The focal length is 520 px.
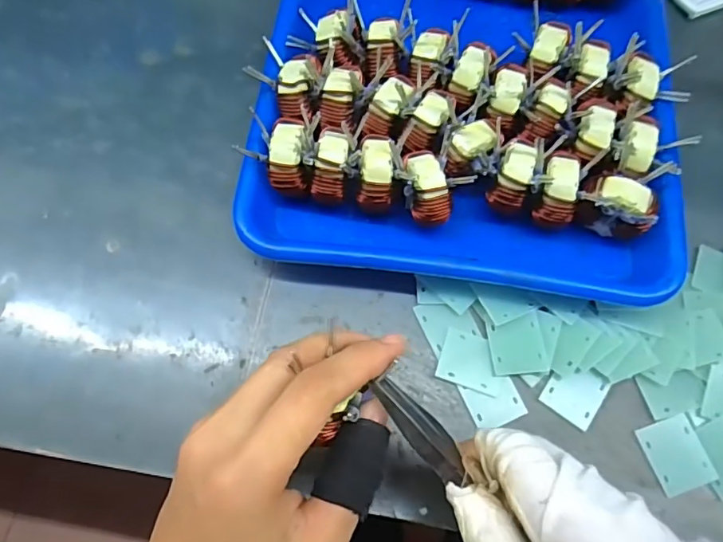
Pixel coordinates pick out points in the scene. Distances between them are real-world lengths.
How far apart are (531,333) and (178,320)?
0.644 feet

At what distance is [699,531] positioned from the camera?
0.861 feet

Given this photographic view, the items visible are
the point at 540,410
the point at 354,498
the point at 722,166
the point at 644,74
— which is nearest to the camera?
the point at 354,498

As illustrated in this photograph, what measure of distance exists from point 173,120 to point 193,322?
0.14 m

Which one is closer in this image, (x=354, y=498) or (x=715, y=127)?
(x=354, y=498)

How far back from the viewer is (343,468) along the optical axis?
0.20 metres

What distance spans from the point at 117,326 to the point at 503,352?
21.3cm

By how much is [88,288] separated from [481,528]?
242 millimetres

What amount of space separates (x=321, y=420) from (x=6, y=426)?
0.19m

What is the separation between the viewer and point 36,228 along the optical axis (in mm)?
306

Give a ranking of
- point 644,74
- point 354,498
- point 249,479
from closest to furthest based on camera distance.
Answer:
point 249,479
point 354,498
point 644,74

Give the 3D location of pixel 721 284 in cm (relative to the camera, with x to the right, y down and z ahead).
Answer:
(21.3, 0.8, 30.9)

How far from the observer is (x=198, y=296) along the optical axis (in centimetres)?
29.6

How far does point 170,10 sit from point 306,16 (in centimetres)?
10.5

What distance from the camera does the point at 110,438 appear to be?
0.27m

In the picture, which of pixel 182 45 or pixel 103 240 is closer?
pixel 103 240

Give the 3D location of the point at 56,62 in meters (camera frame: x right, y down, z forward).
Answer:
(-0.203, -0.139, 0.347)

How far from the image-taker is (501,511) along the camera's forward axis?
0.19 m

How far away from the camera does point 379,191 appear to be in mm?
288

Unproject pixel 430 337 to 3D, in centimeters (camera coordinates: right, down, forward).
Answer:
(3.8, 3.7, 29.2)

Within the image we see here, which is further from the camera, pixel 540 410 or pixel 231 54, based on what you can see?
pixel 231 54

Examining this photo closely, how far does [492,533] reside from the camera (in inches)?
7.17

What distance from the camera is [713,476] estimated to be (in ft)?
0.89
